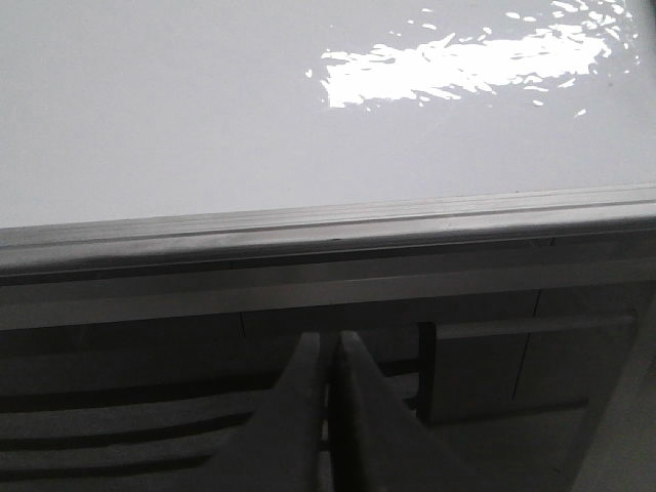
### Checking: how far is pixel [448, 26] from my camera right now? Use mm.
263 mm

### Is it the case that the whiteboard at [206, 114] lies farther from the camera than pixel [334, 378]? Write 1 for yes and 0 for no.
1

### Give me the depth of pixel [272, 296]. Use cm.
27.0 cm

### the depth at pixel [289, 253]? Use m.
0.237 m

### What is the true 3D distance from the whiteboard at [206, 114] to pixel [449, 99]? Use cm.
12.2 cm

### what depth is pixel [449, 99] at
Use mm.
256 mm

